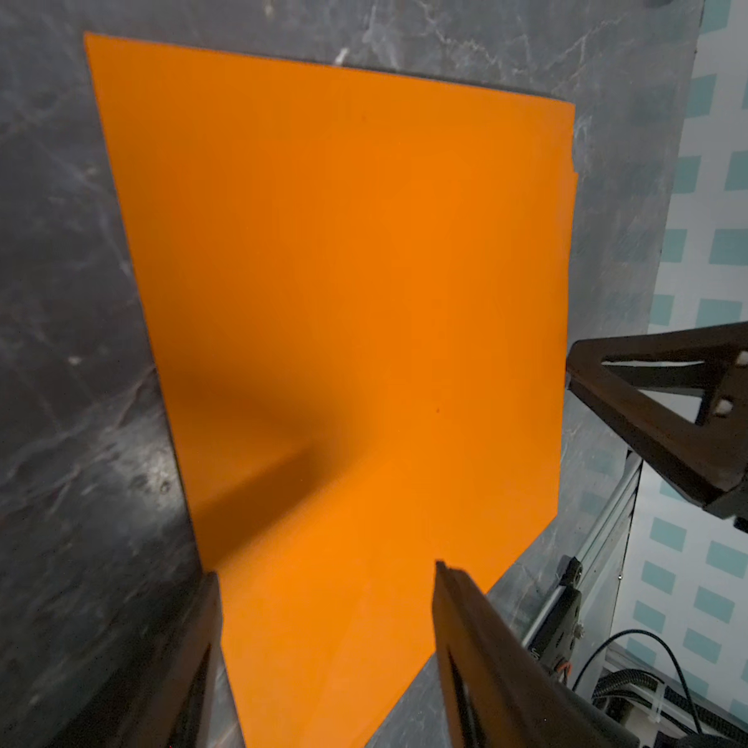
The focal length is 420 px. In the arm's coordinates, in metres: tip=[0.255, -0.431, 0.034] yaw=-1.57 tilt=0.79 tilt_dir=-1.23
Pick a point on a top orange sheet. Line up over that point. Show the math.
Top orange sheet: pixel (346, 211)
Spot straight below the gripper: (269, 559)
Error right in the image ≈ 0.024 m
Error up in the image ≈ 0.082 m
Image right, in the arm's axes = (cos(yaw), sin(yaw)) = (cos(-1.57), sin(-1.57)) = (0.001, -1.000)
Image up, in the arm's axes = (-sin(yaw), cos(yaw)) = (1.000, 0.001)
Move = error right · image right + error up · image up = 0.024 · (0.001, -1.000) + 0.082 · (1.000, 0.001) = (0.082, -0.024) m
Goal = tip + move = (0.255, -0.431) + (0.082, -0.024) = (0.337, -0.455) m
Length of the move = √(0.082² + (-0.024)²) = 0.085 m
Lined up to begin with (within 0.02 m)? 0.085 ≥ 0.02, so no
